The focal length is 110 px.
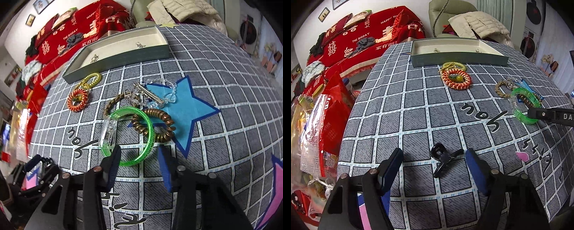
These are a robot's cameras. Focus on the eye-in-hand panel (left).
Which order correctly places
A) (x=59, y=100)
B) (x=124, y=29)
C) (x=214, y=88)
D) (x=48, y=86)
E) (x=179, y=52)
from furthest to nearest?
(x=124, y=29) > (x=48, y=86) > (x=59, y=100) > (x=179, y=52) > (x=214, y=88)

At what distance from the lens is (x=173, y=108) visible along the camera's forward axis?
0.148m

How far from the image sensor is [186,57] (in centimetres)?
19.8

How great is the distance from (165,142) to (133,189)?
7.0cm

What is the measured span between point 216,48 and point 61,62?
4.869 ft

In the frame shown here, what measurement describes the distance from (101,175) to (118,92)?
14.9cm

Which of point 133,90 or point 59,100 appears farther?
point 59,100

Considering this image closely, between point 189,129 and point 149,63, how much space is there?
165 mm

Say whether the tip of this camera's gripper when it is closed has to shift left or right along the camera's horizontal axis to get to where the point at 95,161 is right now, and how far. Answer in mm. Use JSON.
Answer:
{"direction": "left", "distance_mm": 62}

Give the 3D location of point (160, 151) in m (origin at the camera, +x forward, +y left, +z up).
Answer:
(0.102, -0.022, -0.030)

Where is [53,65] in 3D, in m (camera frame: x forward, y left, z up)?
(0.970, 1.115, 0.731)

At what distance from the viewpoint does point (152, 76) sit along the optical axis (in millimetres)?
189

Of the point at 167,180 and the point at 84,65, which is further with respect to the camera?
the point at 84,65

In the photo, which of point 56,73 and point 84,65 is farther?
point 56,73

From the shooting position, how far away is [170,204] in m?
0.092

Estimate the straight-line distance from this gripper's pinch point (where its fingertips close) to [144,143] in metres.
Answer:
0.013

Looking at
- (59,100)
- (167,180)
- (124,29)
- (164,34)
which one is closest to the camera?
(167,180)

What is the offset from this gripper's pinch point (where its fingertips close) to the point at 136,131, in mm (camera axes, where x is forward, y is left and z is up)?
(17, 4, 22)

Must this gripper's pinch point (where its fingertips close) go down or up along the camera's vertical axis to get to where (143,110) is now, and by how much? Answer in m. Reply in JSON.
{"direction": "up", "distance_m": 0.050}

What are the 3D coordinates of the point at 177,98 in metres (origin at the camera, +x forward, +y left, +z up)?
(0.155, -0.058, 0.033)

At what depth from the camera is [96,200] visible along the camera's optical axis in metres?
0.046

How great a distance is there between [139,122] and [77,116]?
131 mm

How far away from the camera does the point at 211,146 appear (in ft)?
0.365

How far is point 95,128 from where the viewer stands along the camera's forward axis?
165mm

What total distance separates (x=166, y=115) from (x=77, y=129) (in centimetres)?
15.6

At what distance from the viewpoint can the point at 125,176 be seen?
12.1 centimetres

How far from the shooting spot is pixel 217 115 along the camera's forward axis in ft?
0.415
